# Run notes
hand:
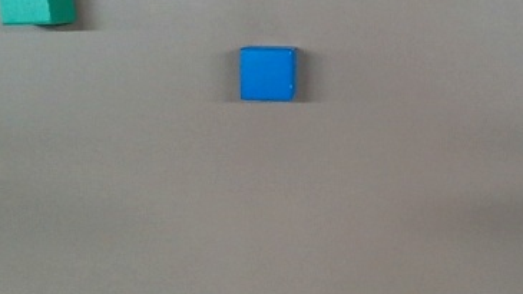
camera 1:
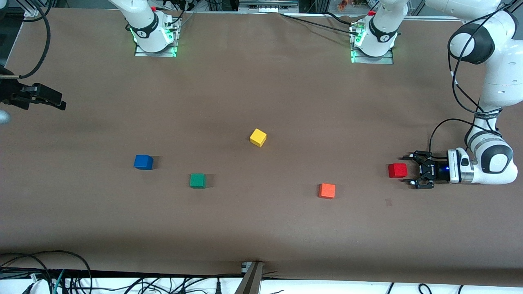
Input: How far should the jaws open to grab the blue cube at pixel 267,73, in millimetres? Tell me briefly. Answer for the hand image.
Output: That'd be about 55 mm.
